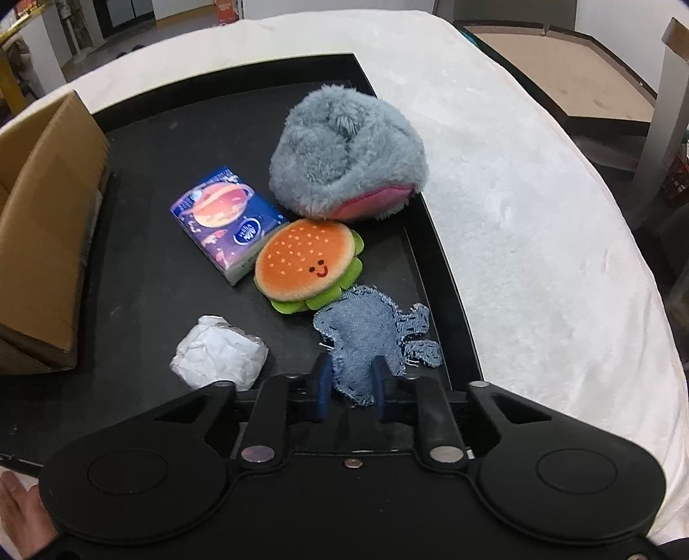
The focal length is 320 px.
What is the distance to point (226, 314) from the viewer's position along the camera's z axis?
18.2 cm

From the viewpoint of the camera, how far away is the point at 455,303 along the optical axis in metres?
0.166

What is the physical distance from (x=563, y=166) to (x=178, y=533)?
0.367 m

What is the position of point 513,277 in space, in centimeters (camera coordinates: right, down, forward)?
(11.1, -0.4, 20.3)

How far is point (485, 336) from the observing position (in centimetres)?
18.5

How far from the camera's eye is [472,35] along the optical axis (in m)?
0.422

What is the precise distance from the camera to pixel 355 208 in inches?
6.76

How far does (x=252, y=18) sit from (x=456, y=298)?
1557mm

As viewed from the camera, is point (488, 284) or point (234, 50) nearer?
point (488, 284)

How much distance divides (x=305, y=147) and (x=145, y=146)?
0.669ft

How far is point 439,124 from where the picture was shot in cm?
27.3

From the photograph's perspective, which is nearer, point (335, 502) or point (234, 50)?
point (335, 502)

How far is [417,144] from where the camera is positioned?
169mm

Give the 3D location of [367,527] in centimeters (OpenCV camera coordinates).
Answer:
(0.2, 3.8, 3.9)

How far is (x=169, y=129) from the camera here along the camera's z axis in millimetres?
256

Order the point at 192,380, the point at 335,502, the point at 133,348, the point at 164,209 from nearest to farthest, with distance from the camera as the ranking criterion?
the point at 335,502 → the point at 192,380 → the point at 133,348 → the point at 164,209

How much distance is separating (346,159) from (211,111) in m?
0.199

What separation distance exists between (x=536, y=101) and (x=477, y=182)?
0.794 ft

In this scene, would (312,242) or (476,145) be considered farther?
(476,145)

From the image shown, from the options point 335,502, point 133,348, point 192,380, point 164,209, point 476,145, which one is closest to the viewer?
point 335,502

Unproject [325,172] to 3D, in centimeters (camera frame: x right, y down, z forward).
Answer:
(-1.4, -5.9, 16.4)

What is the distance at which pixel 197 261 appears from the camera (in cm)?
19.6
